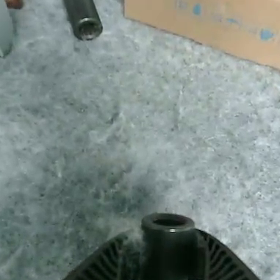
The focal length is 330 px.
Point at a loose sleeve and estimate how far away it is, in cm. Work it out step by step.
Pixel: (84, 17)
Opposite edges: (70, 21), (97, 12)
Size in pixels = sqrt((97 - 70)^2 + (21 - 12)^2) = 28 px
Real size ≈ 1.7 cm
Depth = focal length * real size / size in pixels = 330 * 1.7 / 28 = 20.0 cm
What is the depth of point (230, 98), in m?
0.213
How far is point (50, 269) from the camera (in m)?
0.160
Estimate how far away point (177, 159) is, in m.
0.191
